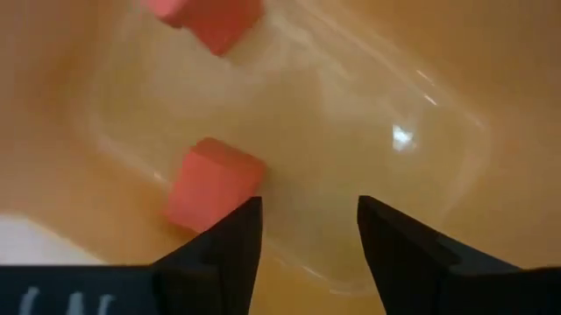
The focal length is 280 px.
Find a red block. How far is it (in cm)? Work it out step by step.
Pixel: (221, 176)
Edges: (195, 230), (232, 147)
Size in the image = √((232 − 195)² + (230 − 147)²) = 91 px
Physical size ≈ 4.0 cm
Distance from the camera = focal length × physical size ÷ size in the image = 280 × 4.0 ÷ 91 = 12.3 cm
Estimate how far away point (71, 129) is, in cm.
12.7
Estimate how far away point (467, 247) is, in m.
0.066
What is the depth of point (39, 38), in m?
0.100
